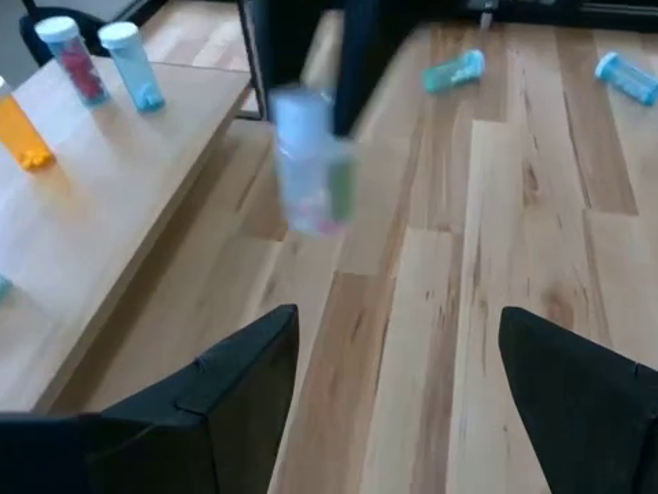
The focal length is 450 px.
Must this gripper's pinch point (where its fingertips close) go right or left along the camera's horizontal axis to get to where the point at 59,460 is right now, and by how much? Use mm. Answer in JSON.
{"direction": "left", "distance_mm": 41}

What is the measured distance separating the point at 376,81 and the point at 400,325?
6.17 inches

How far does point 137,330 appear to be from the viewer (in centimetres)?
29.5

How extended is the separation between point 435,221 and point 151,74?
250 millimetres

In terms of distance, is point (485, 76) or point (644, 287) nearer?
point (644, 287)

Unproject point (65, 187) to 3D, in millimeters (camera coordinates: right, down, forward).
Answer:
(-178, -41, 317)

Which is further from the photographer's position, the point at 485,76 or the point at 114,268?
the point at 485,76

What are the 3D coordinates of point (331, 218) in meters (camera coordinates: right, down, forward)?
(0.001, -0.013, 0.212)

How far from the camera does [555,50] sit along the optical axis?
476 mm

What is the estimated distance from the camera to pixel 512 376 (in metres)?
0.096

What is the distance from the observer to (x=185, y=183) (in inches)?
12.65

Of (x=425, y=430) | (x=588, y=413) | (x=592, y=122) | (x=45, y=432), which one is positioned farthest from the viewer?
(x=592, y=122)

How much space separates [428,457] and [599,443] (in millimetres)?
182

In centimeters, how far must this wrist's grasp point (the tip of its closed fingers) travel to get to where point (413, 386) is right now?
16.2

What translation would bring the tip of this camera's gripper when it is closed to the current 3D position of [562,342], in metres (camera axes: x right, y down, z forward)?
(0.025, -0.002, -0.027)

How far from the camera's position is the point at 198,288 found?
0.312m

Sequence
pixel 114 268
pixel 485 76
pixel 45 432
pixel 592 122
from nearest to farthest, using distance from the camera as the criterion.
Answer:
pixel 45 432 → pixel 114 268 → pixel 592 122 → pixel 485 76

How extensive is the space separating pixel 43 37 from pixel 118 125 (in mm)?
75

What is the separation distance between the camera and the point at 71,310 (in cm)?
25.1

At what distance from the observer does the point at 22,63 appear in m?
2.275

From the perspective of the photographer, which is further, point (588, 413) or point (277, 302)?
point (277, 302)

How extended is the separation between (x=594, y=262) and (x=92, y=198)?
34.7 centimetres

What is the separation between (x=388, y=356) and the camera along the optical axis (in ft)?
0.879

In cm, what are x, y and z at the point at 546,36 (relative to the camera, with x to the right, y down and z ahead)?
(25.4, -24.6, 49.6)

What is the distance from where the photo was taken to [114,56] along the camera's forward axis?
34.1 centimetres

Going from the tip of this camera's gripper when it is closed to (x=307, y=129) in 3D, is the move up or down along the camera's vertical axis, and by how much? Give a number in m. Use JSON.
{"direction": "up", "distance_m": 0.069}

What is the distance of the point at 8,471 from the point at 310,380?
0.235 meters
